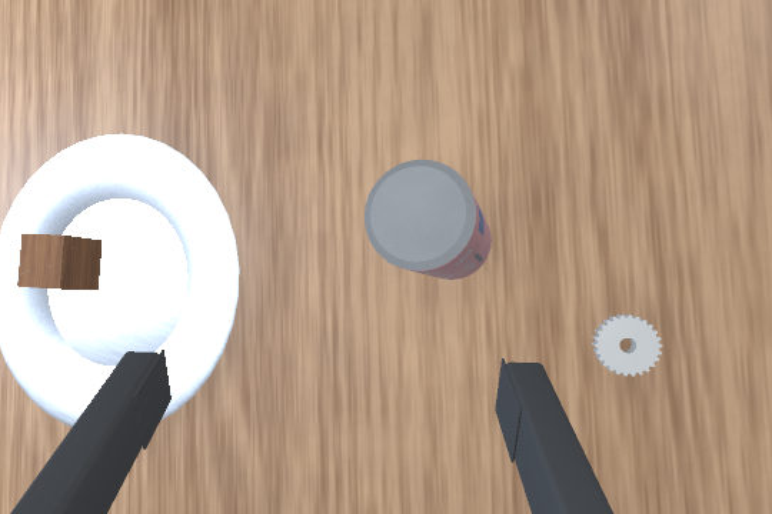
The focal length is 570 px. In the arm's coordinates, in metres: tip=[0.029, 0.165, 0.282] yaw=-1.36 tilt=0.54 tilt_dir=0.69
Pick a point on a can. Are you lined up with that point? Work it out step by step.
Can: pixel (428, 220)
Spot straight below the gripper: (440, 333)
Offset right in the image ≈ 0.012 m, ignoring height (the point only appears left of the landing spot because of the viewpoint)
Offset up in the image ≈ 0.061 m
Image right, in the arm's axes = (cos(yaw), sin(yaw)) = (cos(-1.36), sin(-1.36)) = (0.209, -0.978)
Image up, in the arm's axes = (-sin(yaw), cos(yaw)) = (0.978, 0.209)
Move = offset right × image right + offset up × image up = 0.012 × (0.209, -0.978) + 0.061 × (0.978, 0.209) = (0.062, 0.001) m
Goal = tip + move = (0.029, 0.165) + (0.062, 0.001) = (0.091, 0.166) m
Distance to move = √(0.062² + 0.001²) = 0.062 m
Lined up (within 0.02 m)? 0.062 ≥ 0.02, so no
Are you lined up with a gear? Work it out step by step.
Gear: pixel (635, 354)
Spot straight below the gripper: (440, 333)
Offset right in the image ≈ 0.117 m
Offset up in the image ≈ -0.006 m
Image right, in the arm's axes = (cos(yaw), sin(yaw)) = (cos(-1.36), sin(-1.36)) = (0.209, -0.978)
Image up, in the arm's axes = (-sin(yaw), cos(yaw)) = (0.978, 0.209)
Move = offset right × image right + offset up × image up = 0.117 × (0.209, -0.978) + (-0.006) × (0.978, 0.209) = (0.019, -0.116) m
Goal = tip + move = (0.029, 0.165) + (0.019, -0.116) = (0.048, 0.049) m
Distance to move = √(0.019² + (-0.116)²) = 0.118 m
Lined up (within 0.02 m)? 0.118 ≥ 0.02, so no
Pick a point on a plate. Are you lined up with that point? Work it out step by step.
Plate: pixel (142, 273)
Spot straight below the gripper: (440, 333)
Offset right in the image ≈ -0.241 m
Offset up in the image ≈ 0.038 m
Image right, in the arm's axes = (cos(yaw), sin(yaw)) = (cos(-1.36), sin(-1.36)) = (0.209, -0.978)
Image up, in the arm's axes = (-sin(yaw), cos(yaw)) = (0.978, 0.209)
Move = offset right × image right + offset up × image up = -0.241 × (0.209, -0.978) + 0.038 × (0.978, 0.209) = (-0.013, 0.244) m
Goal = tip + move = (0.029, 0.165) + (-0.013, 0.244) = (0.016, 0.409) m
Distance to move = √((-0.013)² + 0.244²) = 0.244 m
Lined up (within 0.02 m)? 0.244 ≥ 0.02, so no
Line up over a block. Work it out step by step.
Block: pixel (59, 261)
Spot straight below the gripper: (440, 333)
Offset right in the image ≈ -0.285 m
Offset up in the image ≈ 0.045 m
Image right, in the arm's axes = (cos(yaw), sin(yaw)) = (cos(-1.36), sin(-1.36)) = (0.209, -0.978)
Image up, in the arm's axes = (-sin(yaw), cos(yaw)) = (0.978, 0.209)
Move = offset right × image right + offset up × image up = -0.285 × (0.209, -0.978) + 0.045 × (0.978, 0.209) = (-0.016, 0.288) m
Goal = tip + move = (0.029, 0.165) + (-0.016, 0.288) = (0.013, 0.453) m
Distance to move = √((-0.016)² + 0.288²) = 0.288 m
Lined up before the move (within 0.02 m)? 0.288 ≥ 0.02, so no
